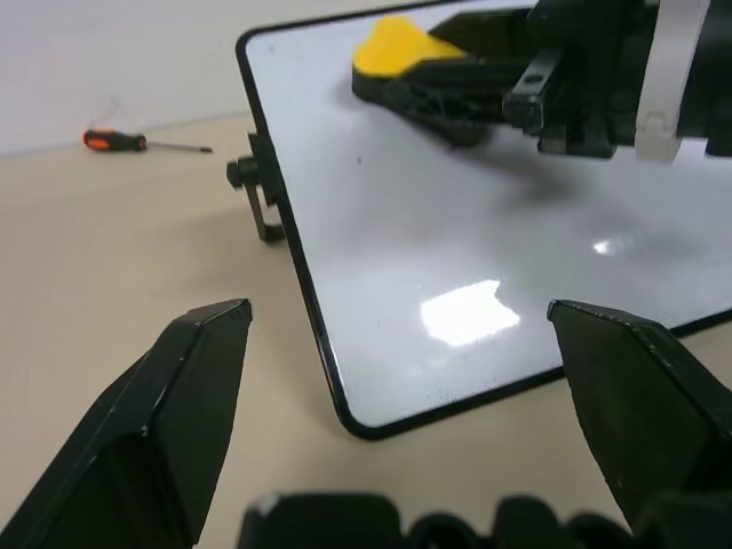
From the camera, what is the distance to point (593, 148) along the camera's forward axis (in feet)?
0.537

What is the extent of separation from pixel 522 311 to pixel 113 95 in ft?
1.565

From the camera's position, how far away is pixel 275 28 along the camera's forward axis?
22.6cm

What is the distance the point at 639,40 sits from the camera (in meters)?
0.136

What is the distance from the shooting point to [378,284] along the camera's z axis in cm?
18.8

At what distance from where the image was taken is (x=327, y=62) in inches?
8.76

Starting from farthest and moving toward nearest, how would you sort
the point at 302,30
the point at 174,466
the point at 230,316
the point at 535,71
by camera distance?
the point at 302,30
the point at 535,71
the point at 230,316
the point at 174,466

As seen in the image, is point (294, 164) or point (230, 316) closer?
point (230, 316)

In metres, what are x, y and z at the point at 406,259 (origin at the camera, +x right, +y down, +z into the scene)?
(0.018, -0.009, 0.193)

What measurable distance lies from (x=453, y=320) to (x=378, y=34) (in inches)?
5.32

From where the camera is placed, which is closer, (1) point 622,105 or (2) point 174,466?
(2) point 174,466

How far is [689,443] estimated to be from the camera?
0.203 ft

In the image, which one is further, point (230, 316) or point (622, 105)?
point (622, 105)

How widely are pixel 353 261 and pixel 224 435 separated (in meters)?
0.115

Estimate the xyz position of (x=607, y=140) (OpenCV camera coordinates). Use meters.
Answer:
(0.087, -0.050, 0.158)

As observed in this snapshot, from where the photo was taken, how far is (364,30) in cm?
23.2

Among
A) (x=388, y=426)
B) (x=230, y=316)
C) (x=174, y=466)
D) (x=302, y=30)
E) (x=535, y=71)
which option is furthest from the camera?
(x=302, y=30)

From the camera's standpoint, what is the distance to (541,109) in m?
0.132

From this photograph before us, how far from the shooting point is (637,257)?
0.204 m

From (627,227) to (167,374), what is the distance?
0.213 meters

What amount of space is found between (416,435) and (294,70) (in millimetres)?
181

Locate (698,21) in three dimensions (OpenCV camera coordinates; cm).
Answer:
(9.1, -7.1, 12.0)

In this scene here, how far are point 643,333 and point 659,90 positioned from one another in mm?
96
